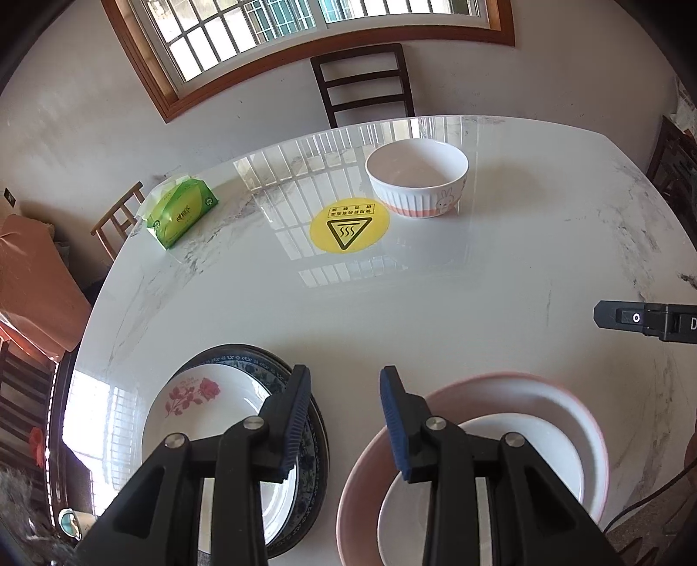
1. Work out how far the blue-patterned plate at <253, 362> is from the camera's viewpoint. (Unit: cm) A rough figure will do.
About 20 cm.
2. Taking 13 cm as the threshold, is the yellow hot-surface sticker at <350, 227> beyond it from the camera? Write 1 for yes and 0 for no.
1
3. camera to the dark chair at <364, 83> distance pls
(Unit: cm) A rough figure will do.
About 76 cm.
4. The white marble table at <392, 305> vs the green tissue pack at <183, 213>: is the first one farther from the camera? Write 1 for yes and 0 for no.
0
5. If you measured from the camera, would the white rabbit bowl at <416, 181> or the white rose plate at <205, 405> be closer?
The white rose plate.
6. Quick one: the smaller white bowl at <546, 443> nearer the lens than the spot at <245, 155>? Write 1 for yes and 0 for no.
1
